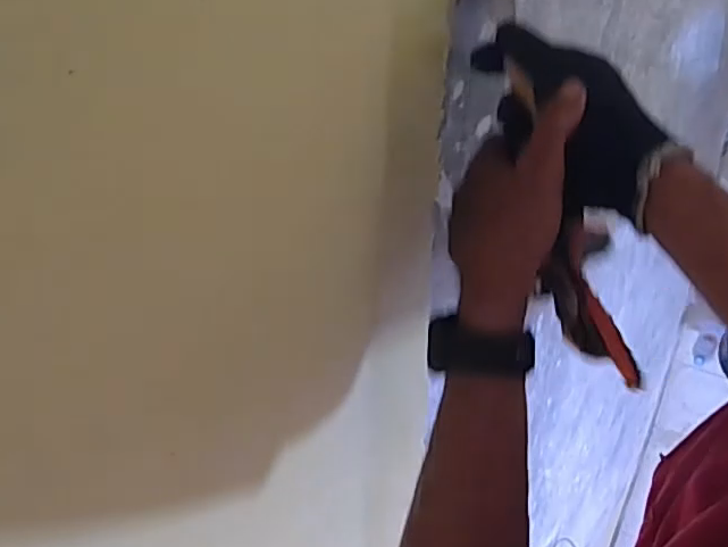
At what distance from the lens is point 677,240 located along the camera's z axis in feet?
1.206

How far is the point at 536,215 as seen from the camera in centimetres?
37.4

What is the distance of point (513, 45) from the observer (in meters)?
0.419

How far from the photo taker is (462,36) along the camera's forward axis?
1.500 feet

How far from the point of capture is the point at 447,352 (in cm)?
38.9

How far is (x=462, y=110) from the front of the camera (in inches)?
19.24

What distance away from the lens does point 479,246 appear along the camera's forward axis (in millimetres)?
381
